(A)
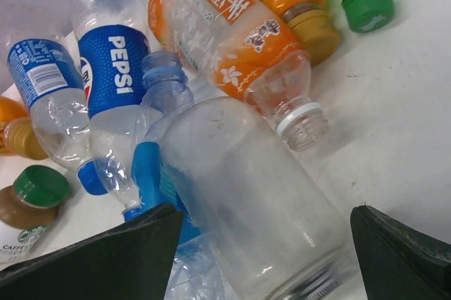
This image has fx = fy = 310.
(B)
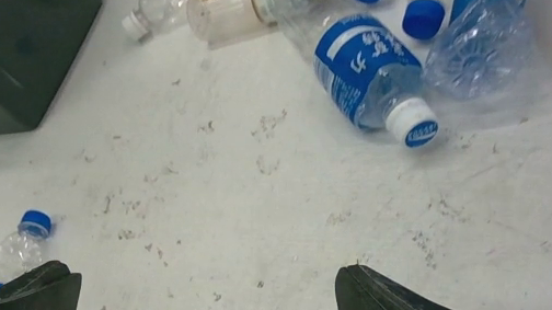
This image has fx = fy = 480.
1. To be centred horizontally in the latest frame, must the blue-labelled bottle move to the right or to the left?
left
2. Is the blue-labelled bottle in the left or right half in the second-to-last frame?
left
